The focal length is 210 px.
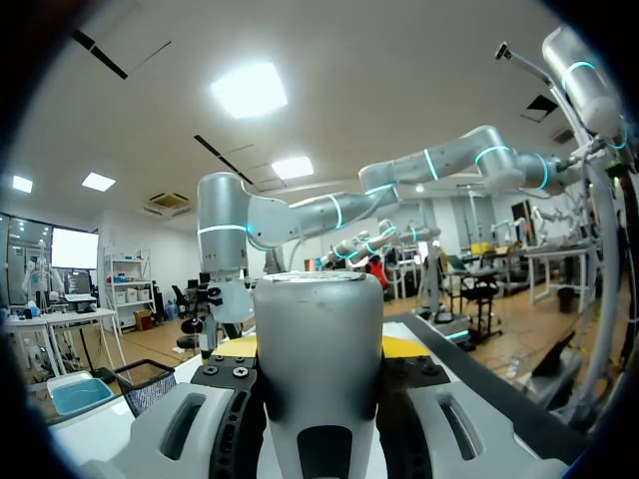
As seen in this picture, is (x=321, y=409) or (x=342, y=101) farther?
(x=342, y=101)

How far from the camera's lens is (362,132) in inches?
97.08

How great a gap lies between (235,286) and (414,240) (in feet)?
6.10

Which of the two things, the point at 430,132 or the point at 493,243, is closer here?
the point at 430,132

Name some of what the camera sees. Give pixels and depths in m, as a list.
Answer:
- probe [318,370]: 0.065 m

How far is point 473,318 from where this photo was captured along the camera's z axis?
2054 millimetres

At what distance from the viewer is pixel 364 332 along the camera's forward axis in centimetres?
7.1

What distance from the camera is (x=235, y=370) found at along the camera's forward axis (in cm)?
6.6

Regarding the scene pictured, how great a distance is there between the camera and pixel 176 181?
2724mm

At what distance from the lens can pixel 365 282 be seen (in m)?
0.08

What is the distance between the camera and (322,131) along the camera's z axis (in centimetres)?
239.0

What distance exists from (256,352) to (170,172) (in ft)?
11.44

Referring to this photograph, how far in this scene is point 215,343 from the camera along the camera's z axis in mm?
329

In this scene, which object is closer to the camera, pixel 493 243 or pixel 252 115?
pixel 252 115

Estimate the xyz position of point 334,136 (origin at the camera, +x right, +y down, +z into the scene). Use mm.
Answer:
(139, -1462, 2520)

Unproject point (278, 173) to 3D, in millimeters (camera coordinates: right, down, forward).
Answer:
(-766, -1220, 3292)

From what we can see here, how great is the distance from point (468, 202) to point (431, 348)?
5.18m

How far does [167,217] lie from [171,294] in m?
1.93
